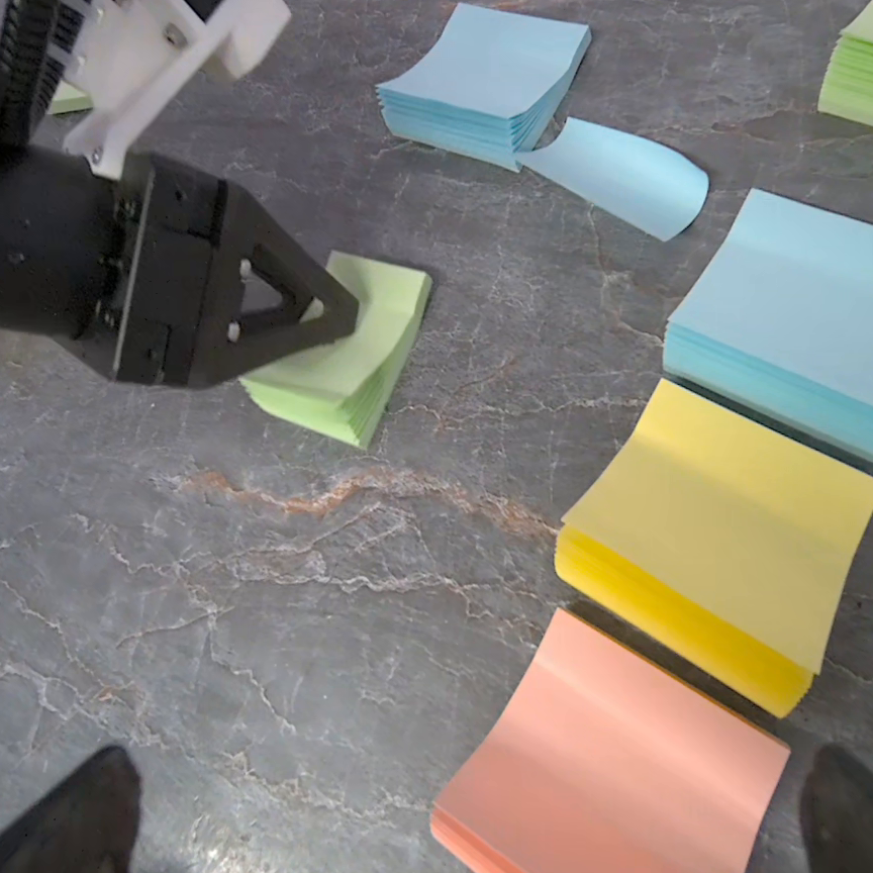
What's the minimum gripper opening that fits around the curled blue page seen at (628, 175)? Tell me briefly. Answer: Around 3.3 cm across.
